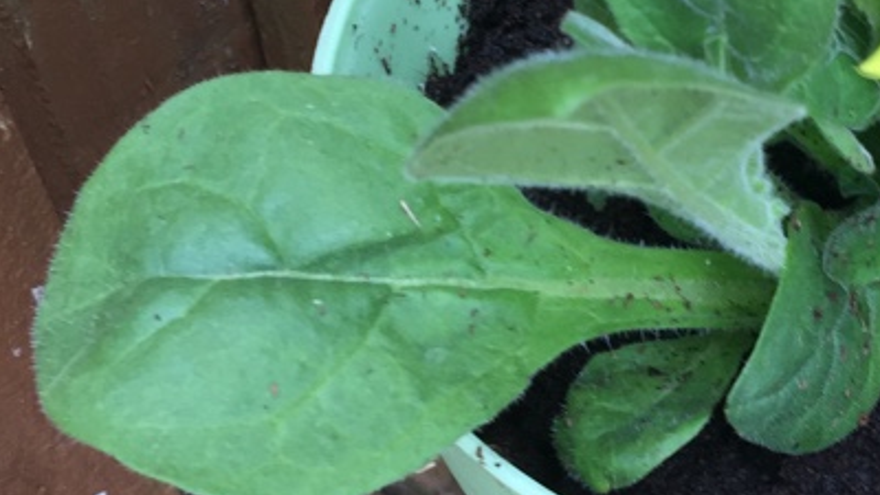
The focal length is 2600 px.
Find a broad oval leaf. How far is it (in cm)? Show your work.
Pixel: (320, 298)
Edges: (42, 304), (768, 284)
Apparent span = √((768 - 42)² + (304 - 284)²) = 726 px
True span ≈ 10.4 cm
Depth = focal length × true span / apparent span = 2600 × 10.4 / 726 = 37.2 cm
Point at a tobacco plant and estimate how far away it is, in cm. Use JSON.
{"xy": [762, 185], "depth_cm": 37.7}
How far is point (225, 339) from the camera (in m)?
0.366
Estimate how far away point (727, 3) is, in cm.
36.5
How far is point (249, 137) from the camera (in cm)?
37.4
